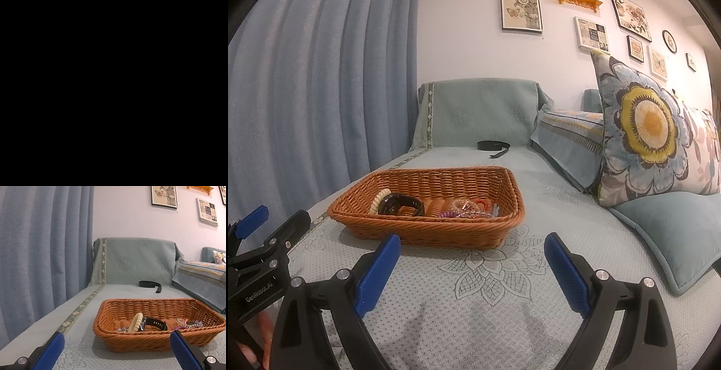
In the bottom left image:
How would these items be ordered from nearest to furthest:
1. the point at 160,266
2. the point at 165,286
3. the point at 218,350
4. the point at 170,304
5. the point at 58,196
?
the point at 218,350 → the point at 170,304 → the point at 58,196 → the point at 165,286 → the point at 160,266

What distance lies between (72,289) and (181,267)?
3.005 ft

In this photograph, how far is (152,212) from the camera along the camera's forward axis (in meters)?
1.31

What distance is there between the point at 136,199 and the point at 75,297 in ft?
4.14

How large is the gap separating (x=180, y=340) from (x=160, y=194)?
162.5cm

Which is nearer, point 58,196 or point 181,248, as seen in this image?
point 58,196

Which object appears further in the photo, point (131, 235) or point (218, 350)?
point (131, 235)

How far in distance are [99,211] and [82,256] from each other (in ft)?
1.94

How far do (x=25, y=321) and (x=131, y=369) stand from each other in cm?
44.2

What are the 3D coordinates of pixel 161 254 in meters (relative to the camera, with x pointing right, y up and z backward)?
(0.451, 0.236, -1.187)

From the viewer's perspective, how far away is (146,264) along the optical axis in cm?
118.3

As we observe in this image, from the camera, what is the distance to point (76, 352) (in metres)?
0.23

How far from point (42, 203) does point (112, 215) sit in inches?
37.89

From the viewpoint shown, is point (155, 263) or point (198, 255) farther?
point (198, 255)

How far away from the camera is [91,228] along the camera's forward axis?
4.439 feet

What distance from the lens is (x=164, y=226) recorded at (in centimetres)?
131.1

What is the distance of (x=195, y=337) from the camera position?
20.1 cm

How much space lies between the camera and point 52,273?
27.64 inches

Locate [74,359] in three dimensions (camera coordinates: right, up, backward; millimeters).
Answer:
(-75, -153, -209)

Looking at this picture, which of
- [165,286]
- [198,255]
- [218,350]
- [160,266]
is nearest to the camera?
[218,350]

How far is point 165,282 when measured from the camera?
3.741ft

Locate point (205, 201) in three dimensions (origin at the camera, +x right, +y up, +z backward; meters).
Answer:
(1.166, 1.053, -1.177)

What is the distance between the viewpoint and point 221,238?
4.033 ft
